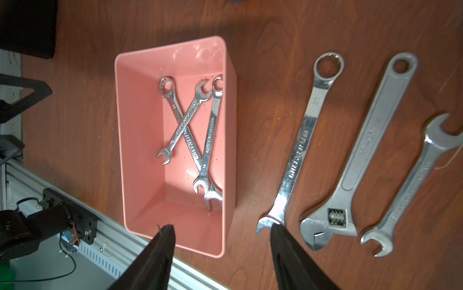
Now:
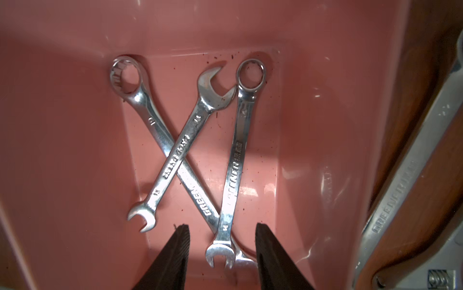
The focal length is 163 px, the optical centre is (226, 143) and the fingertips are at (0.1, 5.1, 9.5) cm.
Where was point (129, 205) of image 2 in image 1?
[158, 150]
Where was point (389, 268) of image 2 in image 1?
[308, 210]
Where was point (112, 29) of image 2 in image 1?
[162, 65]
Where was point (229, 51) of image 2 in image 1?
[211, 74]
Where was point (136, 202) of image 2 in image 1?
[161, 148]
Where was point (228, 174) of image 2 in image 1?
[207, 136]
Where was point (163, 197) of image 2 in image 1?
[175, 147]
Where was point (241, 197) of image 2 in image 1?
[214, 151]
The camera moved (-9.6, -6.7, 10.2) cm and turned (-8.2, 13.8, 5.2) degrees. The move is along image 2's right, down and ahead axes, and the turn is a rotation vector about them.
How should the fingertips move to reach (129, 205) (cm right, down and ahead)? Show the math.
Match in image 1: (158, 150)
Lens distortion: small
With the camera's turn undone = (158, 150) rotated by (8.2, -13.8, -5.2) degrees = (105, 135)
Disparity in y = 135 - 205 = -70 px
Pixels from centre = 135 - 143 = -8 px
Depth = (focal length * move down - pixels from centre * move ahead) / disparity = (163 * (-6.7) - (-8) * 10.2) / (-70) = (-1092.1 - (-81.6)) / (-70) = -1010.5 / (-70) = 14.4 cm
Right of the camera: about -8.6 cm
Down from the camera: about 5.1 cm
From the fingertips = (right, down, depth) - fingertips = (-8.6, 5.1, 14.4) - (0.1, 5.1, 9.5) = (-8.7, 0.0, 4.9) cm
Between the fingers? no
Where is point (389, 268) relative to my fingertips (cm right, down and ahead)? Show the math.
Match in image 1: (308, 210)
Lens distortion: small
With the camera's turn undone = (308, 210) rotated by (8.2, -13.8, -5.2) degrees = (265, 175)
Disparity in x = 265 - 389 = -124 px
Pixels from centre = 265 - 226 = 39 px
Depth = (focal length * move right - pixels from centre * move ahead) / disparity = (163 * (-9.6) - 39 * 10.2) / (-124) = (-1564.8 - 397.8) / (-124) = -1962.6 / (-124) = 15.8 cm
Right of the camera: about 15.9 cm
Down from the camera: about 11.3 cm
From the fingertips = (right, down, depth) - fingertips = (15.9, 11.3, 15.8) - (0.1, 5.1, 9.5) = (15.8, 6.2, 6.3) cm
Between the fingers? no
